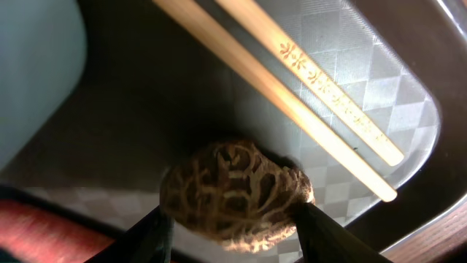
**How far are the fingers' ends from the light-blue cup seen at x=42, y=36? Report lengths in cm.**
The separation between the fingertips and the light-blue cup seen at x=42, y=36 measures 8.8 centimeters.

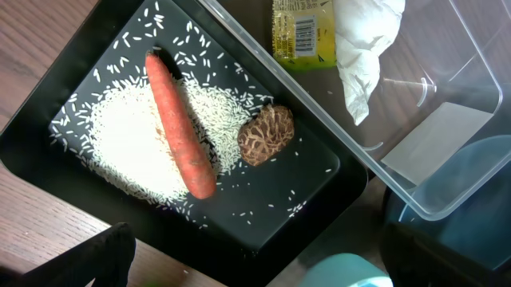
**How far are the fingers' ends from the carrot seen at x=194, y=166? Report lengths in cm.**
The separation between the fingertips and the carrot seen at x=194, y=166 measures 14.5 centimeters.

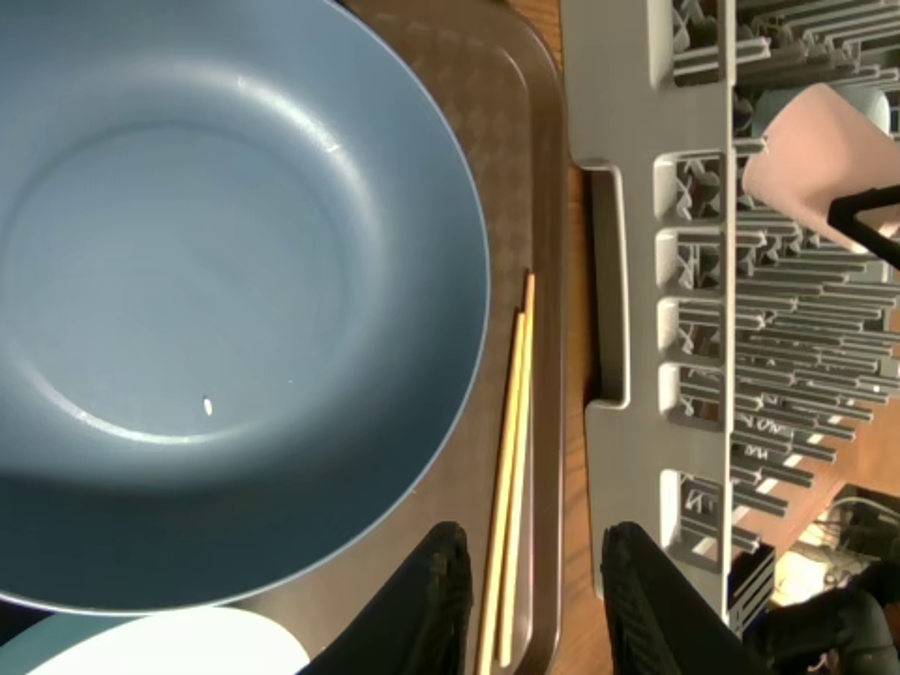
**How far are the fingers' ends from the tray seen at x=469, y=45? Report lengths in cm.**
The separation between the fingertips and the tray seen at x=469, y=45 measures 27.2 centimeters.

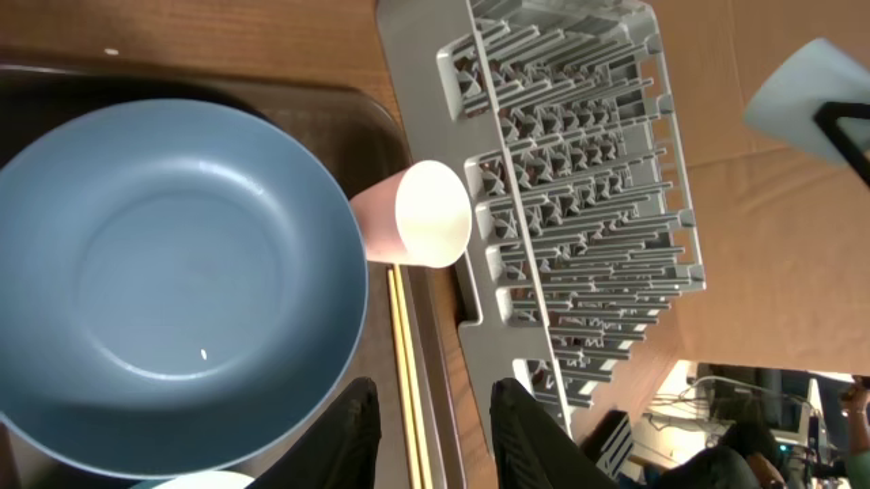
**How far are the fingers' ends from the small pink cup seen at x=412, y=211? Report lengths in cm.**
The separation between the fingertips and the small pink cup seen at x=412, y=211 measures 23.2 centimeters.

